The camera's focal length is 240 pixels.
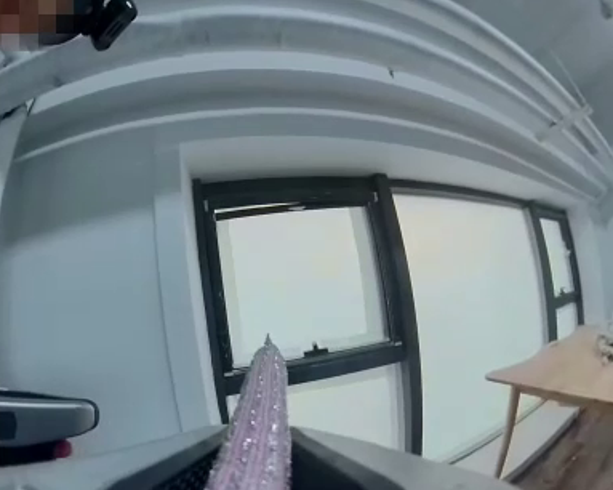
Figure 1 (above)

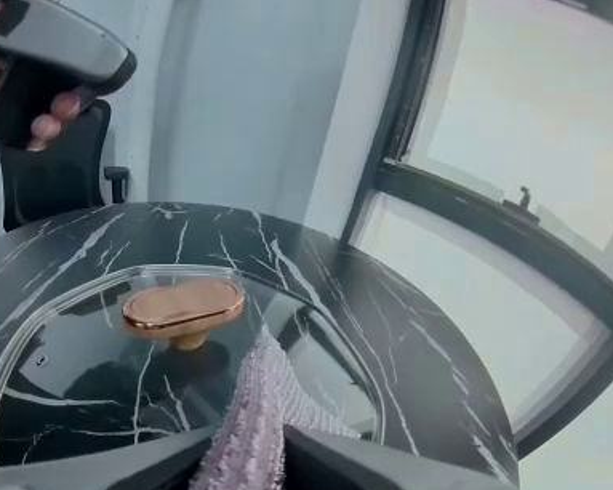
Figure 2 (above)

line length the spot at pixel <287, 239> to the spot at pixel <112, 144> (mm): 942
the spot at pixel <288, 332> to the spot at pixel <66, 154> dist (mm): 1217
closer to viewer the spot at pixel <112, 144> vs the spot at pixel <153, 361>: spot at pixel <153, 361>
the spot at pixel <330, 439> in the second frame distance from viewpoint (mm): 67
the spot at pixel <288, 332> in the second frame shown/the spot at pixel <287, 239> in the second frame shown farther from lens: spot at pixel <287, 239> in the second frame shown
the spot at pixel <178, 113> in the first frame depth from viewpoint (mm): 824
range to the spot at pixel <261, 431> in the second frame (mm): 66
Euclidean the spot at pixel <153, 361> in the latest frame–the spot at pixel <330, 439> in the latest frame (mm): 152
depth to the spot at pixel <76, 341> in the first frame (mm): 492
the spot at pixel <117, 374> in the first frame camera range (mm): 506
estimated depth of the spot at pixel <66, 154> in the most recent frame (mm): 737
